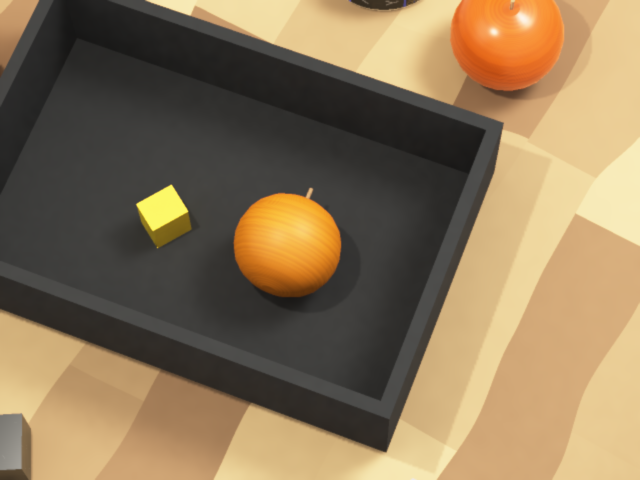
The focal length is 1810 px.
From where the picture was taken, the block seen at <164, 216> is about 1128 mm away.
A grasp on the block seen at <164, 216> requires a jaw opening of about 27 mm.
